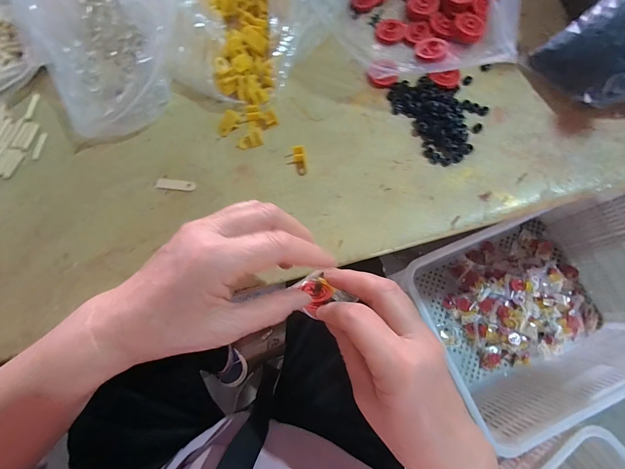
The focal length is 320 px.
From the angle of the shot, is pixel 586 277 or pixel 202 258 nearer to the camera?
pixel 202 258

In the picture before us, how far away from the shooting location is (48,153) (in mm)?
334

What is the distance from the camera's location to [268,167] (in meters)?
0.324

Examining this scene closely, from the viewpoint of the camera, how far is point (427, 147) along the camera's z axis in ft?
1.063

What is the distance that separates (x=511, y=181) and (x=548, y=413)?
67.6 cm

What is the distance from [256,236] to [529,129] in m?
0.311

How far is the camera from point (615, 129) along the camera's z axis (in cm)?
32.0

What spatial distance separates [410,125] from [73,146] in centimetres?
35.1

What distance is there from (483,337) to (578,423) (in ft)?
1.045

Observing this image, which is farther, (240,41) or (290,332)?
(290,332)

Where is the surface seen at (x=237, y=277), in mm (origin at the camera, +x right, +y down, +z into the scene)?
(-42, 24, 178)

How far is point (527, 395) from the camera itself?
31.52 inches

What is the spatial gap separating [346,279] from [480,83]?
27.3 cm

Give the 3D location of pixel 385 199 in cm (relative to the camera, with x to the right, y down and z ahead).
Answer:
(7.1, -3.4, 31.2)

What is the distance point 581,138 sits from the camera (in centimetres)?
32.0

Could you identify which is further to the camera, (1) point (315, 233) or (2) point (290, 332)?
(2) point (290, 332)

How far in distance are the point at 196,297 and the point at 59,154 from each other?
28.1 centimetres

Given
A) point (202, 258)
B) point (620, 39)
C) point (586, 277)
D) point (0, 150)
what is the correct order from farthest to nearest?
point (586, 277) → point (0, 150) → point (620, 39) → point (202, 258)

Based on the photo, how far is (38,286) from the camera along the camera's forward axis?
0.299 metres

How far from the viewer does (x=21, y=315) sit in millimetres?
295

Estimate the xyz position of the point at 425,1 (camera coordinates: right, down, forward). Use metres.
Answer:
(0.126, -0.260, 0.355)

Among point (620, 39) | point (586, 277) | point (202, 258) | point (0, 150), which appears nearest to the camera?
point (202, 258)

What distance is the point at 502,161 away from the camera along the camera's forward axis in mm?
317
